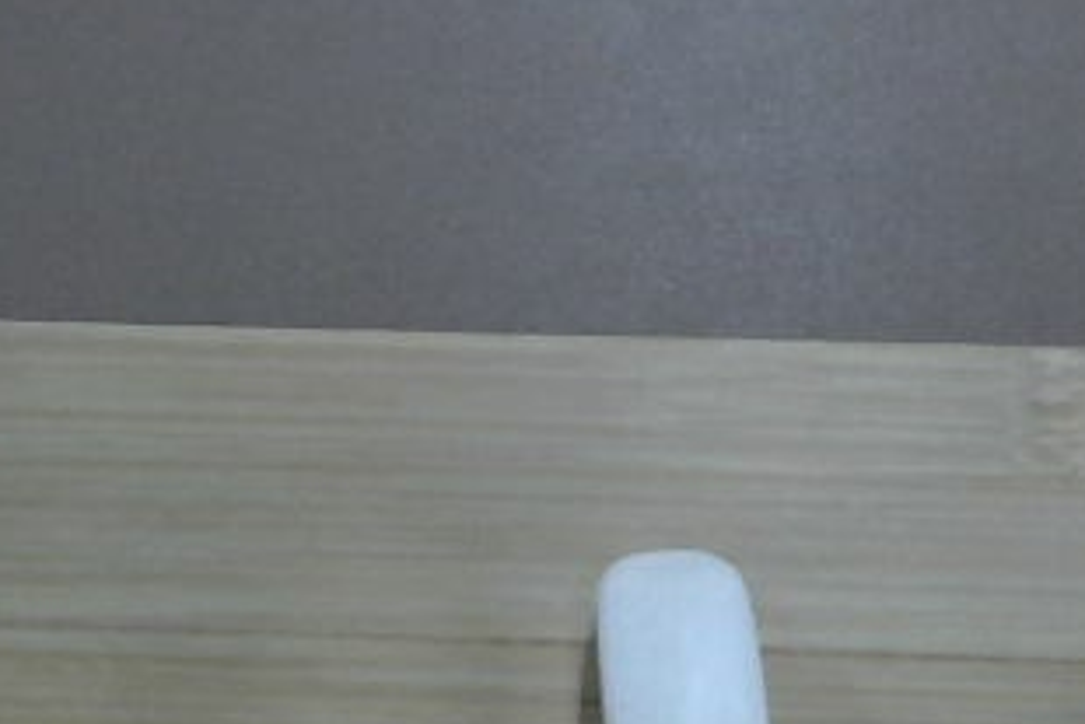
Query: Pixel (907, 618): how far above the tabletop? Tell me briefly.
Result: It's 0.7 inches up.
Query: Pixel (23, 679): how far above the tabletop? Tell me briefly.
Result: Its height is 0.7 inches.
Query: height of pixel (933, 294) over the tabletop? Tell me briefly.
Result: It's 0.0 inches up.
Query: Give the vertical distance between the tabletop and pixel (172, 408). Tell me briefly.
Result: It's 0.7 inches up.
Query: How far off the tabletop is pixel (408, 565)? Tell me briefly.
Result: It's 0.7 inches up.
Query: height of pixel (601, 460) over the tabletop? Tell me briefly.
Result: It's 0.7 inches up.
